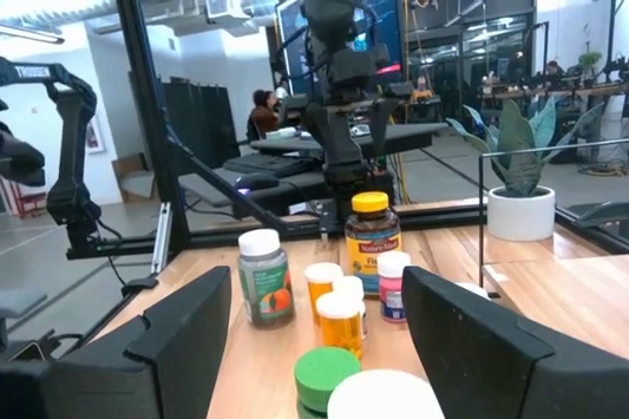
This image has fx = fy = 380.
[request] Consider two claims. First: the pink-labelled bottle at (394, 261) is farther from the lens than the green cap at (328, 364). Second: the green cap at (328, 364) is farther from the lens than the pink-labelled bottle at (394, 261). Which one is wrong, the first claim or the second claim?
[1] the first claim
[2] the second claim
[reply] [2]
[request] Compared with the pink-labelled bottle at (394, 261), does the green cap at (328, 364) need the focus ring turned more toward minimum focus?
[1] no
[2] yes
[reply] [2]
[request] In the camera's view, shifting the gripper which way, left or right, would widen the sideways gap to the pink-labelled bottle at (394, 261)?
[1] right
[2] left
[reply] [2]
